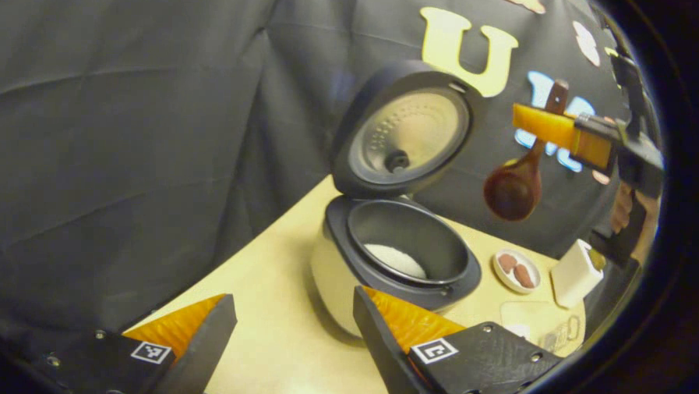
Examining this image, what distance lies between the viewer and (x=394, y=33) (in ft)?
2.13

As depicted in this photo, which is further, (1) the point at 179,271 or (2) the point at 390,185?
(1) the point at 179,271

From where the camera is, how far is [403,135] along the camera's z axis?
15.08 inches

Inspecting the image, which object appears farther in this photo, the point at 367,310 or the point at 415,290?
the point at 415,290

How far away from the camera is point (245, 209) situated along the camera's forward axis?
102.3cm

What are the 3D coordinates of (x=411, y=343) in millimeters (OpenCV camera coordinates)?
(30, 70, 86)

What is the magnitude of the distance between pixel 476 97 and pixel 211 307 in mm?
413

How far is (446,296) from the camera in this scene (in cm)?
29.1

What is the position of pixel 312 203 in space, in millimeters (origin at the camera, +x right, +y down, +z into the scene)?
(-107, 21, 713)

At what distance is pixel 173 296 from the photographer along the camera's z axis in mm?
760

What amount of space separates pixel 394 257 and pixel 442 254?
0.10m

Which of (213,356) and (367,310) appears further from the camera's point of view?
(367,310)

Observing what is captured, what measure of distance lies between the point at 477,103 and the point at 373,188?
0.24 m

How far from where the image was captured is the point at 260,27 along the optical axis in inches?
25.49

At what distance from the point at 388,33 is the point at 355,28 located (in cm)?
11.4

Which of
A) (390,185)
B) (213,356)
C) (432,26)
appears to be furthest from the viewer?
(432,26)

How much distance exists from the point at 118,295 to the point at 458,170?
50.66 inches

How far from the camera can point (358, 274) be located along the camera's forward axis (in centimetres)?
29.6

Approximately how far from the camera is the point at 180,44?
16.82 inches

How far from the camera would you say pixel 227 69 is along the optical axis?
2.019 feet

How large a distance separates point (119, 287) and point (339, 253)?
799 mm

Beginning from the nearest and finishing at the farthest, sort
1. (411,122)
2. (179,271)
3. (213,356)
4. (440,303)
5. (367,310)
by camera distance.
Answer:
(213,356) < (367,310) < (440,303) < (411,122) < (179,271)

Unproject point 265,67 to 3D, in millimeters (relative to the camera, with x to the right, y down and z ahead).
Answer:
(-281, -529, 743)
